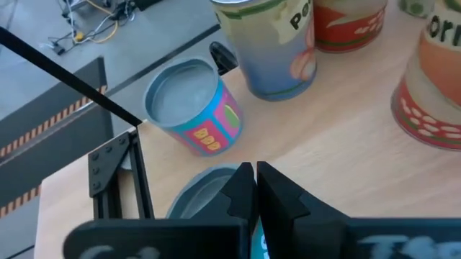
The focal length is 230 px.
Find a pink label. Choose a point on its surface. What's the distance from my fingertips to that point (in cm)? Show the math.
Where the fingertips would meet: at (254, 172), depth ~ 11.0 cm
Pink label: at (206, 137), depth ~ 18.1 cm
Ahead = object depth - fingertip depth = 18.1 - 11.0 = 7.1 cm
Right of the fingertips ~ -3.1 cm
Down from the fingertips ~ -1.5 cm
Total distance = sqrt(ahead**2 + right**2 + down**2) = sqrt(7.1**2 + (-3.1)**2 + (-1.5)**2) = 7.9 cm
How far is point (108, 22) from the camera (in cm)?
238.4
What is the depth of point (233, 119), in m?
0.195
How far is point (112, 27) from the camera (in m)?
2.298
